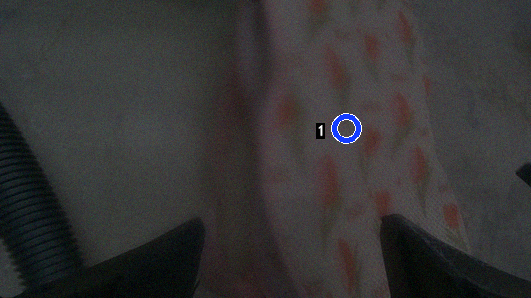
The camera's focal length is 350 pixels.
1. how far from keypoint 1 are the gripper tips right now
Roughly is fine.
The distance separating keypoint 1 from the fingertips is 8 centimetres.
